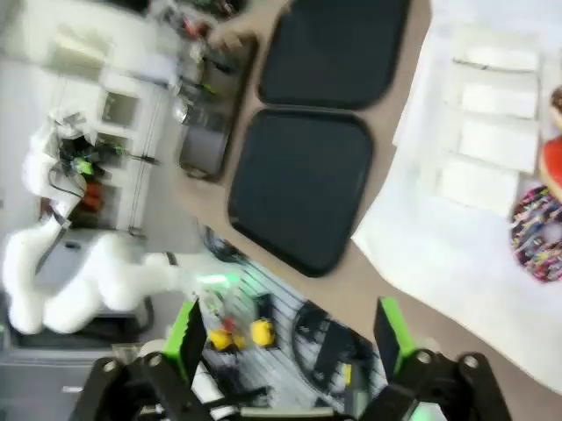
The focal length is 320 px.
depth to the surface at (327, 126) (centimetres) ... 44.4
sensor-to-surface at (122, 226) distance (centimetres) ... 340.8
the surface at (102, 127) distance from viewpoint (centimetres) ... 303.8
